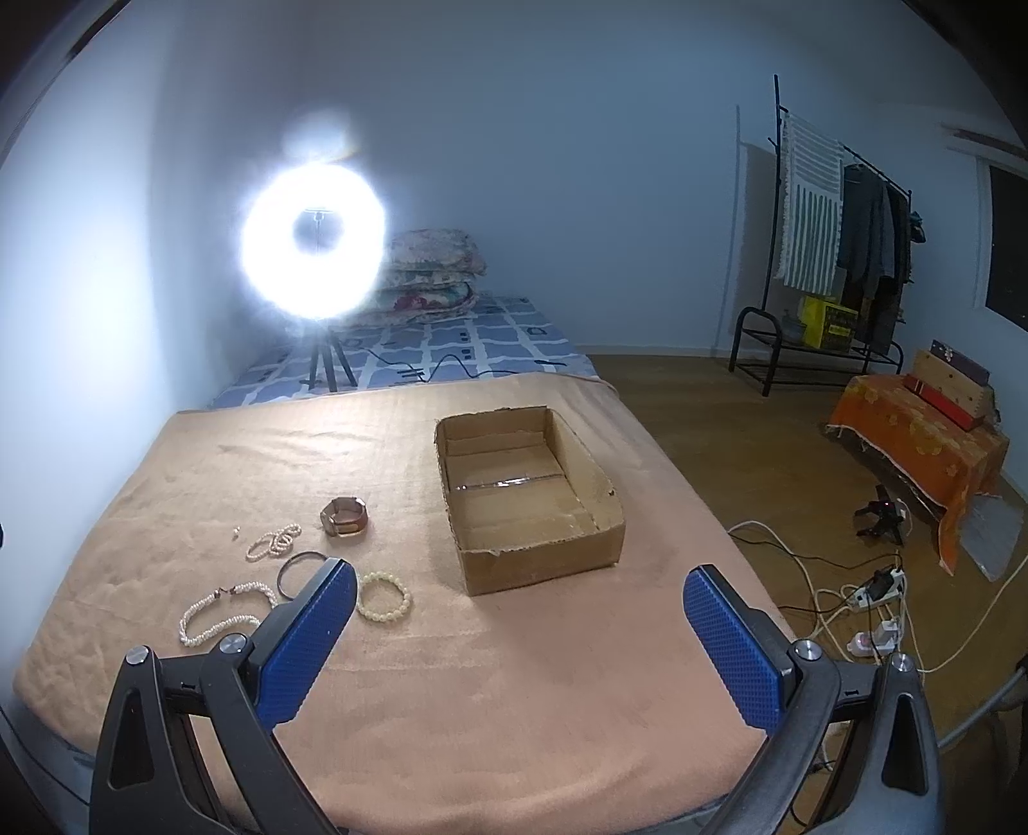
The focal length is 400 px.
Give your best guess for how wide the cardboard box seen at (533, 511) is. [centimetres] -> 19.2
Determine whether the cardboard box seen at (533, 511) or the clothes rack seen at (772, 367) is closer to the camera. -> cardboard box
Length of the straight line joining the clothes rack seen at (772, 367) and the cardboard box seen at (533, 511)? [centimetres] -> 168.2
